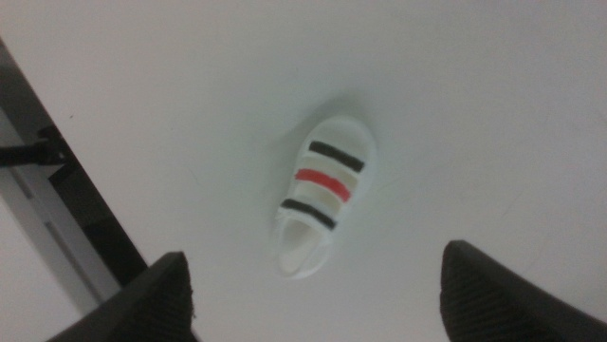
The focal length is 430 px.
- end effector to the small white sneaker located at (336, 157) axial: 17.8 centimeters
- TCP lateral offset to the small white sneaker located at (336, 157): right 1.8 centimeters
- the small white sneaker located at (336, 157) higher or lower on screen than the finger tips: higher
